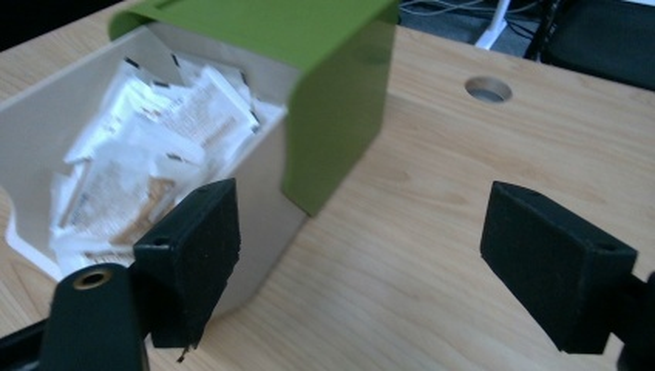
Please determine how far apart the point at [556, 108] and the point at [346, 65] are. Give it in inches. 10.6 inches
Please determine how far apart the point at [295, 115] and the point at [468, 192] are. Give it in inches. 6.9 inches
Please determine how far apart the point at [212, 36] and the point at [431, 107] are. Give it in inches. 9.3 inches
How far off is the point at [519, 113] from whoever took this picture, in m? 0.340 metres
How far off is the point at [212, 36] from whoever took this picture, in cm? 18.7 centimetres
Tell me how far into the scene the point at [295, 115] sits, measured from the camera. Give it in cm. 16.8 centimetres
